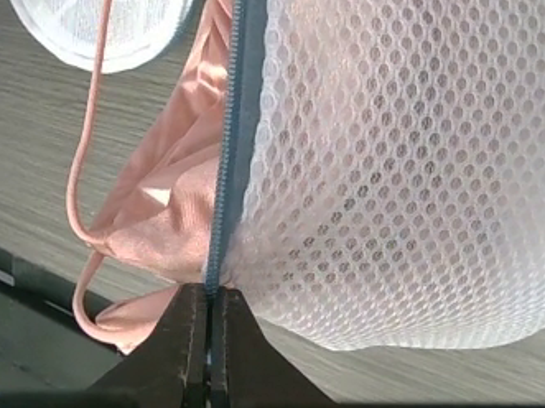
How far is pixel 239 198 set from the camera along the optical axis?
0.134 meters

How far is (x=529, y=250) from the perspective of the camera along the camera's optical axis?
0.158 m

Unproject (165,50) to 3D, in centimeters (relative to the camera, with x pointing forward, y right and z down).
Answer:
(32.1, -5.4, -7.7)

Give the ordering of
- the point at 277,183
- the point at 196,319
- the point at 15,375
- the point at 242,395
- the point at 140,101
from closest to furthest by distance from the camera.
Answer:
the point at 242,395
the point at 196,319
the point at 277,183
the point at 140,101
the point at 15,375

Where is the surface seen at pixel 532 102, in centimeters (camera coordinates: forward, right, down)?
(15.0, 5.8, -2.3)

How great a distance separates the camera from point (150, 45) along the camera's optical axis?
0.308m

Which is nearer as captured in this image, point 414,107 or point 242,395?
point 242,395

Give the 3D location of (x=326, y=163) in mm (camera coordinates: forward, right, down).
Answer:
(139, 11, -9)

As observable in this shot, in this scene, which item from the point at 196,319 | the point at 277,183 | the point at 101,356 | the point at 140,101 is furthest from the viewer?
the point at 101,356

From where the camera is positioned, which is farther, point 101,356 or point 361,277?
point 101,356

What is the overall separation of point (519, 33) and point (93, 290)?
1.090ft

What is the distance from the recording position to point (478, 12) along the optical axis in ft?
0.477

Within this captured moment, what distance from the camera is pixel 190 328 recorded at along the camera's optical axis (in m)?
0.108

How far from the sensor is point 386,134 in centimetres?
14.1

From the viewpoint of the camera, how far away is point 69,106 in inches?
14.74

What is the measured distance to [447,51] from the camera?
144mm

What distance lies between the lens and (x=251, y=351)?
9.8 cm

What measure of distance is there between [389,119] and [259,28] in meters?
0.034

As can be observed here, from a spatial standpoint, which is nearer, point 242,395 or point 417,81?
point 242,395

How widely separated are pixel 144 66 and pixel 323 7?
21.5 cm

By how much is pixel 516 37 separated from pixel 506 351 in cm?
17.5

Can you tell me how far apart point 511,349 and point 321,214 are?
0.587 ft

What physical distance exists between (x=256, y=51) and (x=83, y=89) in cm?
25.6
